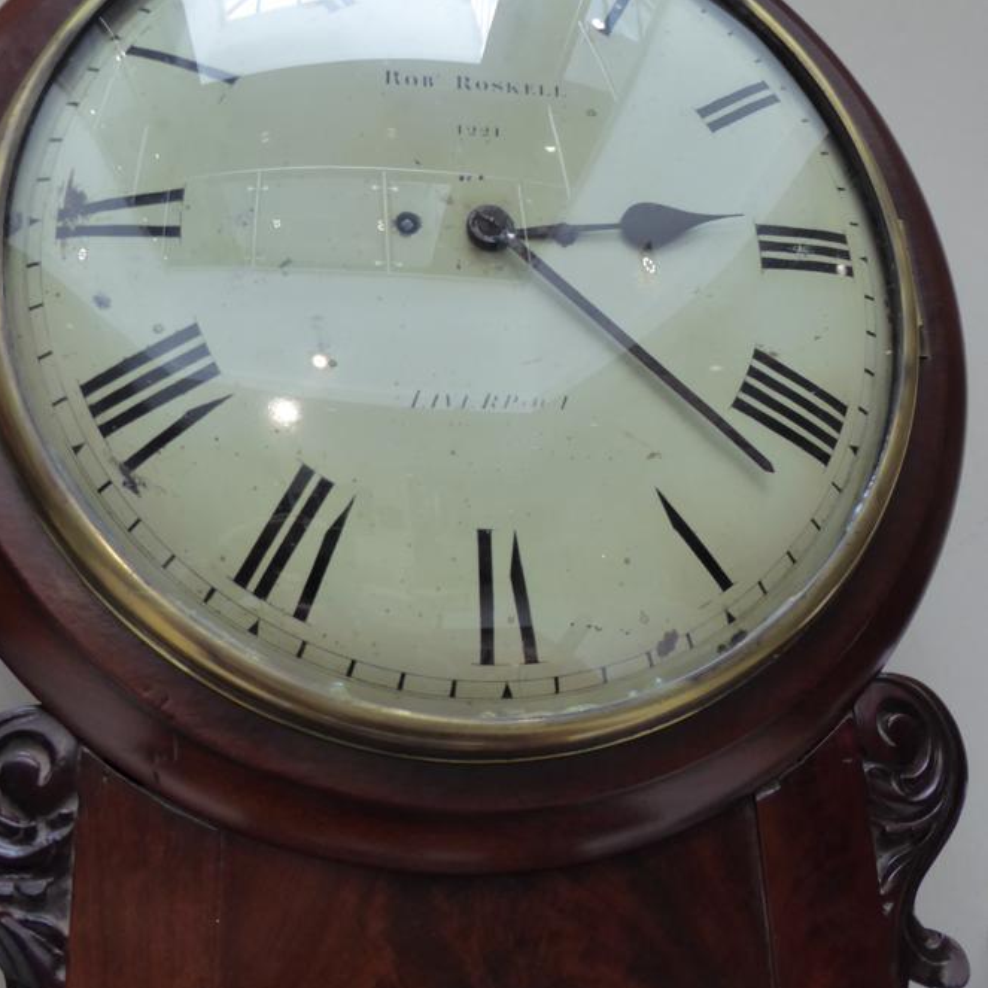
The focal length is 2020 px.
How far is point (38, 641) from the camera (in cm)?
61.0
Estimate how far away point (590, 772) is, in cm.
62.1
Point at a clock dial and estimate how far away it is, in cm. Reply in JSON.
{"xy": [446, 319], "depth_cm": 67.1}
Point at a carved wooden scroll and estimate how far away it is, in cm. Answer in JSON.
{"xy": [912, 815], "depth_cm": 66.9}
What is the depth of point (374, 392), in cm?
65.0
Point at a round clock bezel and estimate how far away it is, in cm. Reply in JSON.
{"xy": [315, 693], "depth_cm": 60.3}
